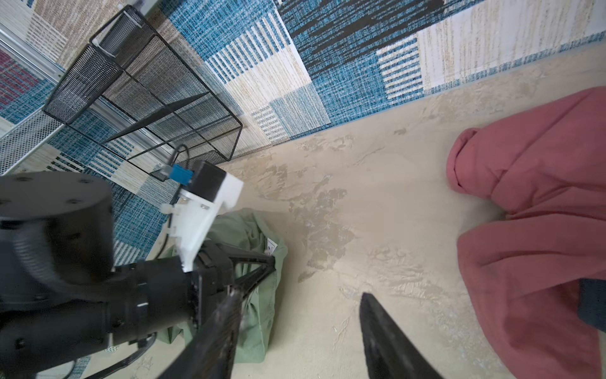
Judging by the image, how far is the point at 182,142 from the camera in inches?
28.47

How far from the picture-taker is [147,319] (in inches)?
6.50

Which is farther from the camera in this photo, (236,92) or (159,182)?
(159,182)

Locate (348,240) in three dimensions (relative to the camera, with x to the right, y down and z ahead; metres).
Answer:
(0.078, 0.081, 0.344)

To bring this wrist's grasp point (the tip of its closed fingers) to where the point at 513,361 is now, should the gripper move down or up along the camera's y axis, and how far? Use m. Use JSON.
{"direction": "down", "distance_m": 0.092}

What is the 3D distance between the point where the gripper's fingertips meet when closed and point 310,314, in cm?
25.2

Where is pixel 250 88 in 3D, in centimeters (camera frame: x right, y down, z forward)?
(-12.4, -22.9, 53.2)

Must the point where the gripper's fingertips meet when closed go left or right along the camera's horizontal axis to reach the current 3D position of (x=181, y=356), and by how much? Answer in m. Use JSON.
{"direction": "left", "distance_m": 0.033}

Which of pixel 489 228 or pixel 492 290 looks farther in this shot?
pixel 489 228

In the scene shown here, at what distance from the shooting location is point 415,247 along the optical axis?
289 mm

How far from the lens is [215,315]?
0.255 ft

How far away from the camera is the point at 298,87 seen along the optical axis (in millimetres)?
502

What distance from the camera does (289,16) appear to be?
39.6 cm

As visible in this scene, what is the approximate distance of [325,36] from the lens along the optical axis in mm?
409

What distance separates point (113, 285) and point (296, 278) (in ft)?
0.817

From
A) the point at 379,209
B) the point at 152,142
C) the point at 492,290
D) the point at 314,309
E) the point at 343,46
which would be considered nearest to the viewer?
the point at 492,290

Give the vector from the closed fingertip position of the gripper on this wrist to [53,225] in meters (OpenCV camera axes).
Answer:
(-0.128, -0.031, 0.017)

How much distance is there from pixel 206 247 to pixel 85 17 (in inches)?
23.61

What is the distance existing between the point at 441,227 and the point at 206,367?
312 millimetres

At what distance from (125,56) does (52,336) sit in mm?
564

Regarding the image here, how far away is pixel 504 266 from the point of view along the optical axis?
189 mm

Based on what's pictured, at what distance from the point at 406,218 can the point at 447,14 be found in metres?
0.321

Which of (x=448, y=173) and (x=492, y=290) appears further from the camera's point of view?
(x=448, y=173)

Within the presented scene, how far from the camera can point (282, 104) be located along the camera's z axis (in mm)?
547

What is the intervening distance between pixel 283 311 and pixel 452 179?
0.305 meters

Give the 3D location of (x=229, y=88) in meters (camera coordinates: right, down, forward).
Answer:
(-0.179, -0.234, 0.544)

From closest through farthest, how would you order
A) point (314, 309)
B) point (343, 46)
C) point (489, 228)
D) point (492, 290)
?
point (492, 290) → point (489, 228) → point (314, 309) → point (343, 46)
